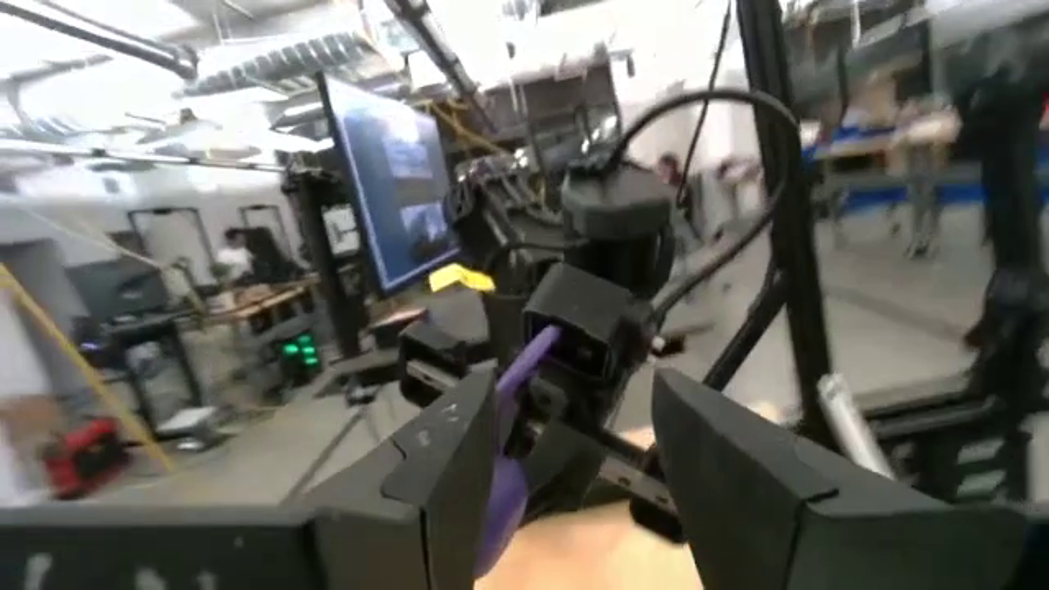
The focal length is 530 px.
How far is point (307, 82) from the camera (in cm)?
441.5
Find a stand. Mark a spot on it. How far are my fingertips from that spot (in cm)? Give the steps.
Where the fingertips would meet: pixel (577, 393), depth ≈ 11.0 cm
Stand: pixel (312, 246), depth ≈ 108.4 cm
Forward = object depth - fingertip depth = 108.4 - 11.0 = 97.4 cm
Right of the fingertips ≈ -45.3 cm
Down from the fingertips ≈ -12.9 cm
Straight-line distance = sqrt(forward^2 + right^2 + down^2) = sqrt(97.4^2 + (-45.3)^2 + (-12.9)^2) = 108.2 cm
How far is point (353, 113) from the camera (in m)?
1.00
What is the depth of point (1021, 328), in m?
0.61
